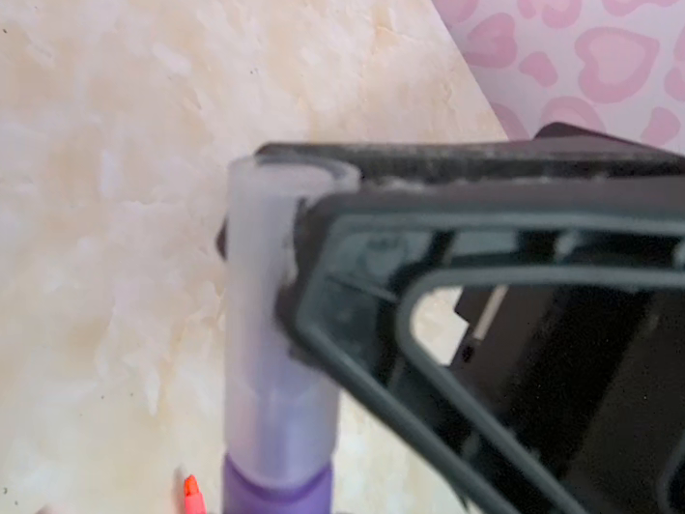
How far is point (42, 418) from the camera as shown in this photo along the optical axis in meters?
0.247

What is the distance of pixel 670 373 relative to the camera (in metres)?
0.102

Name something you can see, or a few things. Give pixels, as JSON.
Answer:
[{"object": "clear pen cap", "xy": [268, 331]}]

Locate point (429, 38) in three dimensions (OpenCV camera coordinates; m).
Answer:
(0.079, -0.196, 0.607)

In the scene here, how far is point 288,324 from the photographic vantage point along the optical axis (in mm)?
74

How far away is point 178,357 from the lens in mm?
300

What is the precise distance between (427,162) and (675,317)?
42 millimetres

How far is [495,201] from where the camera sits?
79mm

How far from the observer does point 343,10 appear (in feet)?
1.669

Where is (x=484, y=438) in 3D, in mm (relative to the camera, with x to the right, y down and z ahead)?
(18, 22, 90)

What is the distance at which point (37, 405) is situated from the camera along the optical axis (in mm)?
247

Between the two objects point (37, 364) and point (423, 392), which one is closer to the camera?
point (423, 392)

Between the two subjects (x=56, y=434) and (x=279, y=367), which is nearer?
(x=279, y=367)

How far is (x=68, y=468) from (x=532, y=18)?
0.596 metres

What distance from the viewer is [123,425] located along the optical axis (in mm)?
271

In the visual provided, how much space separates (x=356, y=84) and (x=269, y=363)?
0.432 m

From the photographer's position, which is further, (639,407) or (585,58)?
(585,58)

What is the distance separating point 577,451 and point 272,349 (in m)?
0.059
